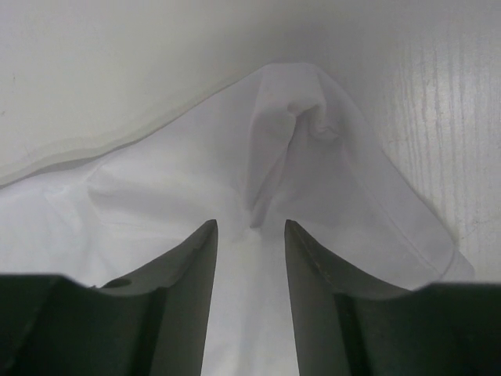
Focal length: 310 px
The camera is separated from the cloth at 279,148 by 165 millimeters.
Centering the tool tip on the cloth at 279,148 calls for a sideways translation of 16 millimeters right.
